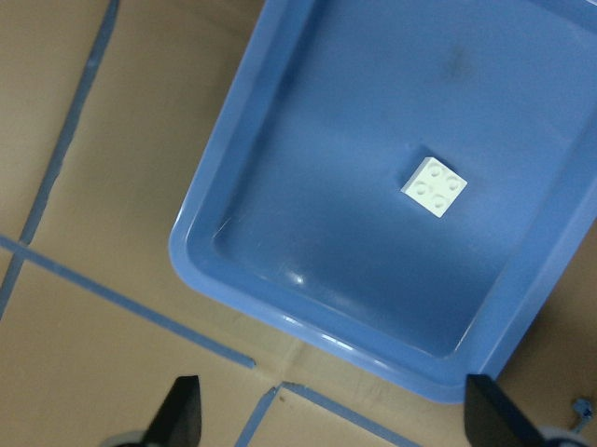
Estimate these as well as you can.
[request] Would you say the blue tray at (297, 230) is left or right of the gripper?
[reply] left
[request] Going 30cm along the direction the fingers point: short of the blue tray still? (Y/N)
[reply] N.
[request] In the wrist camera's image, what's the vertical gap between the blue tray and the gripper's pointing direction?
[reply] Just 3.2cm up.
